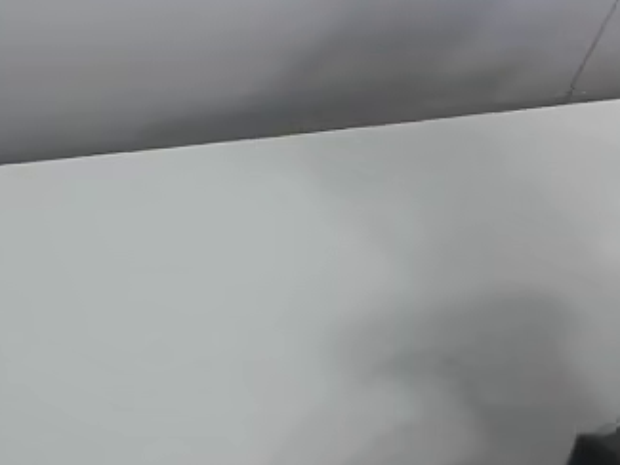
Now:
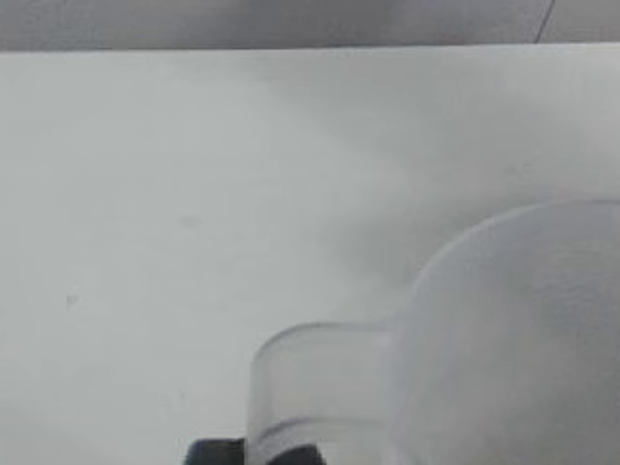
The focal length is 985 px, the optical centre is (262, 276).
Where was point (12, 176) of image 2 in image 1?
[104, 259]
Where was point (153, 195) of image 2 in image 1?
[201, 275]
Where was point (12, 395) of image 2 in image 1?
[95, 451]
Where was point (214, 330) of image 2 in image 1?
[228, 400]
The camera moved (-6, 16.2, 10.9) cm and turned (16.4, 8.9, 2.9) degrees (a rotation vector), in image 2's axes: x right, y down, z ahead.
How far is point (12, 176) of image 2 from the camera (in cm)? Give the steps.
Match in image 1: (104, 259)
Lens distortion: small
Without the rotation = (104, 259) rotated by (-16.4, -8.9, -2.9) degrees = (-62, 566)
Shift in y = 566 - 176 = 390 px
Pixels from centre = 566 - 276 = 290 px
Depth = (focal length · move down - pixels from centre · move ahead) / shift = (985 · 16.2 - 290 · 10.9) / 390 = (15957 - 3161) / 390 = 12796 / 390 = 32.8 cm
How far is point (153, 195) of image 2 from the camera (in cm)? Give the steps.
Match in image 1: (201, 275)
Lens distortion: small
Without the rotation = (201, 275) rotated by (-16.4, -8.9, -2.9) degrees = (45, 576)
Shift in y = 576 - 195 = 381 px
Pixels from centre = 576 - 276 = 300 px
Depth = (focal length · move down - pixels from centre · move ahead) / shift = (985 · 16.2 - 300 · 10.9) / 381 = (15957 - 3270) / 381 = 12687 / 381 = 33.3 cm
